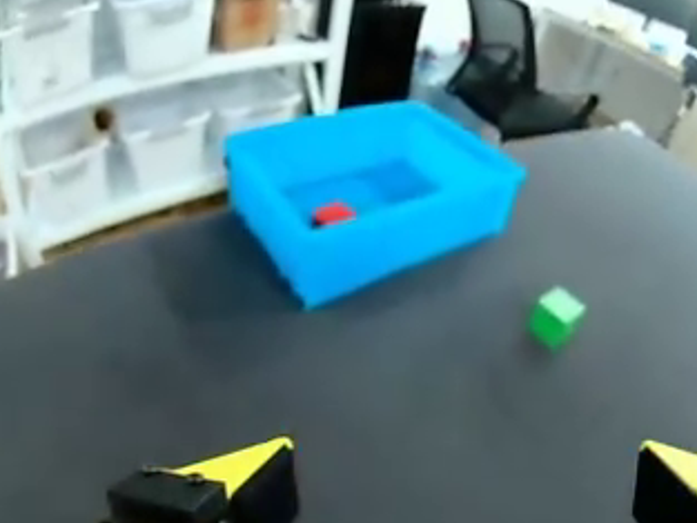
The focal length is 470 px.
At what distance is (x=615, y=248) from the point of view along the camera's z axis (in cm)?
45.4

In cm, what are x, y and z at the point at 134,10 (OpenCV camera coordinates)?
(-60.2, -64.1, 102.0)

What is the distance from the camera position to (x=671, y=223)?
1.688ft

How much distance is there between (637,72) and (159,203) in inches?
104.21

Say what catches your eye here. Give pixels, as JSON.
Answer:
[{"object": "red cube", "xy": [330, 212]}]

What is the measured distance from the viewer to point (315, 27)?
169.0cm

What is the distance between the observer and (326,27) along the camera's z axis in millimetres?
1665

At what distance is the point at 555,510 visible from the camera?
0.236m

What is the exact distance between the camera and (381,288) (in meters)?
0.378

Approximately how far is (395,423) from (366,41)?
1.645 meters

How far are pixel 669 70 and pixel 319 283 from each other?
246.4 centimetres

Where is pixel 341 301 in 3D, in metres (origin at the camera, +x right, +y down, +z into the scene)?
(-0.005, 0.031, 0.363)

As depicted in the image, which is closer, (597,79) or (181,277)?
(181,277)

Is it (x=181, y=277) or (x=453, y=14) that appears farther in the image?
(x=453, y=14)

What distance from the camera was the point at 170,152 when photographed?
4.605ft

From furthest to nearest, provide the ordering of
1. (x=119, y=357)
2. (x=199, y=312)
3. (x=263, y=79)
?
(x=263, y=79), (x=199, y=312), (x=119, y=357)

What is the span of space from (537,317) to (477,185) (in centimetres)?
12.1

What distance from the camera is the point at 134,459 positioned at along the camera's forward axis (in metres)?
0.244
